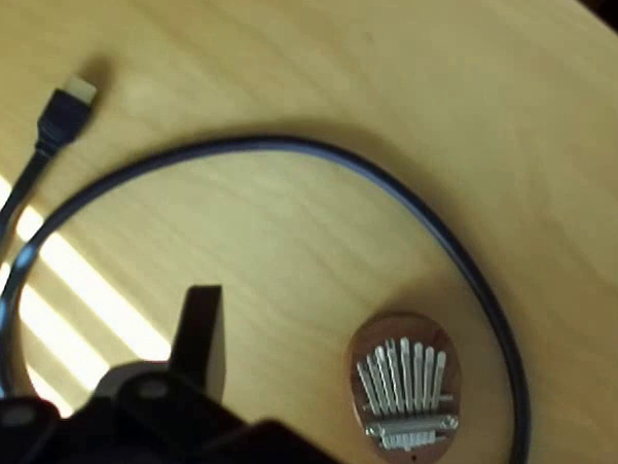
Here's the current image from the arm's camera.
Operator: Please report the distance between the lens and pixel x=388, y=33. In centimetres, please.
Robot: 37 cm
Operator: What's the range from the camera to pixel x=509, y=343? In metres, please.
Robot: 0.34 m
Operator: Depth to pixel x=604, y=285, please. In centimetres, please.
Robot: 35 cm
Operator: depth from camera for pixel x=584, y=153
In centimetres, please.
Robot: 35 cm
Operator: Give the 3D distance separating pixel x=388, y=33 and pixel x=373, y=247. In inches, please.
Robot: 4 in
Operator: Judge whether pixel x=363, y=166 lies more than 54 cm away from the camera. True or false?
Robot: false
